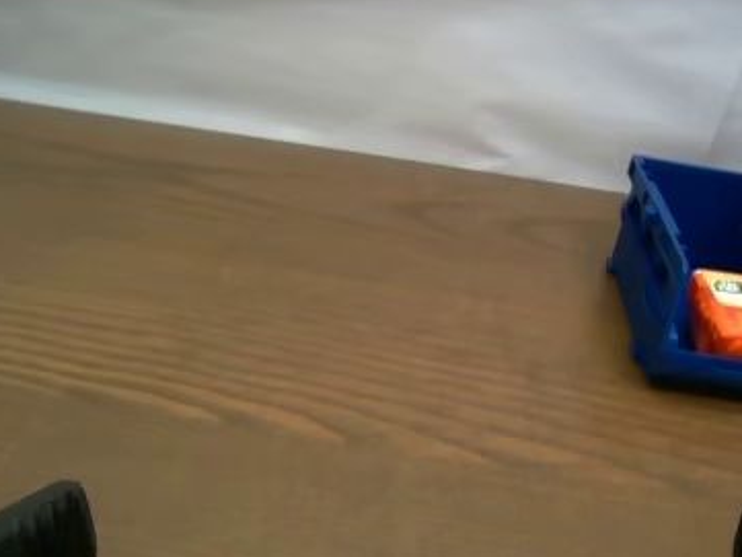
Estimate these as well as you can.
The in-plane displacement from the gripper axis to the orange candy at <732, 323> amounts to 0.17 metres right and 0.11 metres down.
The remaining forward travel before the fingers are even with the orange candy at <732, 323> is 0.26 metres.
